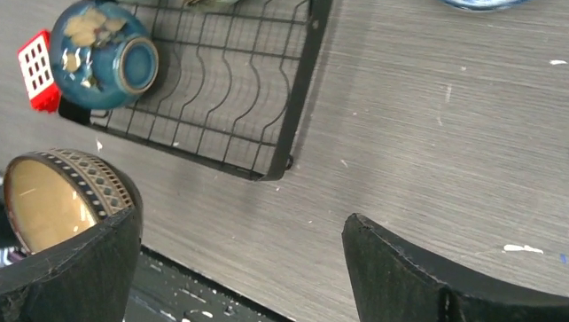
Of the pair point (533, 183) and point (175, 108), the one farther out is point (175, 108).
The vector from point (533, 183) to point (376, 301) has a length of thirty centimetres.
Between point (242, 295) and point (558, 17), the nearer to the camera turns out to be point (558, 17).
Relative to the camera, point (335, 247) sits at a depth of forty centimetres.
